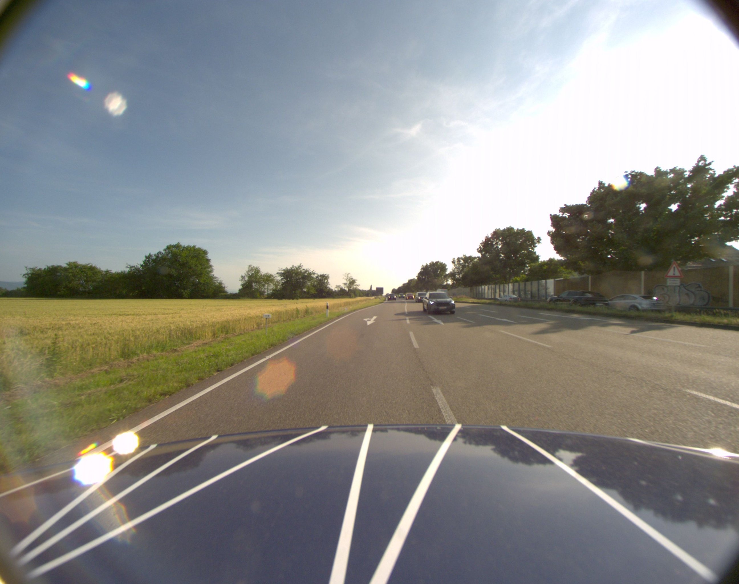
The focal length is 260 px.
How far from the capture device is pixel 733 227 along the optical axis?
2380 cm

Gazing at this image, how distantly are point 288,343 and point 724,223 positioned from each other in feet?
132

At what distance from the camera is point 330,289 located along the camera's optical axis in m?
79.6

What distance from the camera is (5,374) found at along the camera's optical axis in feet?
13.9

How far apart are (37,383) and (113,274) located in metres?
97.9

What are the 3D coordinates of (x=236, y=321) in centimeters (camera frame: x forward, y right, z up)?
(1090, -566, -113)

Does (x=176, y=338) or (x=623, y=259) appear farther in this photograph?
(x=623, y=259)

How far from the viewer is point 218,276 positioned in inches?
3073

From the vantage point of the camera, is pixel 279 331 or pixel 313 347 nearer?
pixel 313 347

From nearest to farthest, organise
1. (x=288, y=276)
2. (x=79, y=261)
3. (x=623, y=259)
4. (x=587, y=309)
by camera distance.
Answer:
(x=587, y=309) → (x=623, y=259) → (x=288, y=276) → (x=79, y=261)

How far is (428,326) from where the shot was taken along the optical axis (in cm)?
1285

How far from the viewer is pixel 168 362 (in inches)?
259

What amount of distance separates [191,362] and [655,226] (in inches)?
1427

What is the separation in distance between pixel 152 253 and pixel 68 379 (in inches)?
3184

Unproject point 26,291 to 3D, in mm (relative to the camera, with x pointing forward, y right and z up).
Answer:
(75681, -100612, 1018)

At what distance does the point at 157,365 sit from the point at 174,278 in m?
75.8

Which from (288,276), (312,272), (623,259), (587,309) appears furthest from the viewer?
(312,272)

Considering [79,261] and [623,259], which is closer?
[623,259]

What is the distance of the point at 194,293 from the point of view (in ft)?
233

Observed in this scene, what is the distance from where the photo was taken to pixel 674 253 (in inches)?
955

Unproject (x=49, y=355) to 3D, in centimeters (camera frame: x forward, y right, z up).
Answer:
(498, -617, -115)

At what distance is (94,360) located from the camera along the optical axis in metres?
5.80

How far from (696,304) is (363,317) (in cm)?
2544
